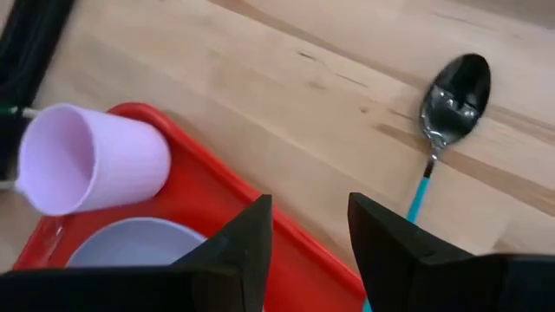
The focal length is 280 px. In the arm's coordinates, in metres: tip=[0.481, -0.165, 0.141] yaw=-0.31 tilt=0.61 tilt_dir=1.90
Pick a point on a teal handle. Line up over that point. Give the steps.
Teal handle: at (422, 187)
Where the gripper would land: (357, 196)
Error right in the image ≈ 0.049 m
Error up in the image ≈ 0.006 m
Image right, in the arm's axes = (cos(yaw), sin(yaw)) = (cos(-0.31), sin(-0.31)) = (0.952, -0.305)
Image up, in the arm's axes = (-sin(yaw), cos(yaw)) = (0.305, 0.952)
Move = error right × image right + error up × image up = 0.049 × (0.952, -0.305) + 0.006 × (0.305, 0.952) = (0.048, -0.009) m
Goal = tip + move = (0.481, -0.165) + (0.048, -0.009) = (0.529, -0.174) m
Distance to move = √(0.048² + (-0.009)²) = 0.049 m
Already lined up (within 0.02 m)? 0.049 ≥ 0.02, so no
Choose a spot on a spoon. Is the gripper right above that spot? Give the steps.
Spoon: at (457, 95)
Where the gripper would land: (357, 196)
Error right in the image ≈ 0.074 m
Error up in the image ≈ 0.072 m
Image right, in the arm's axes = (cos(yaw), sin(yaw)) = (cos(-0.31), sin(-0.31)) = (0.952, -0.305)
Image up, in the arm's axes = (-sin(yaw), cos(yaw)) = (0.305, 0.952)
Move = error right × image right + error up × image up = 0.074 × (0.952, -0.305) + 0.072 × (0.305, 0.952) = (0.092, 0.046) m
Goal = tip + move = (0.481, -0.165) + (0.092, 0.046) = (0.573, -0.119) m
Distance to move = √(0.092² + 0.046²) = 0.103 m
Lined up (within 0.02 m)? 0.103 ≥ 0.02, so no
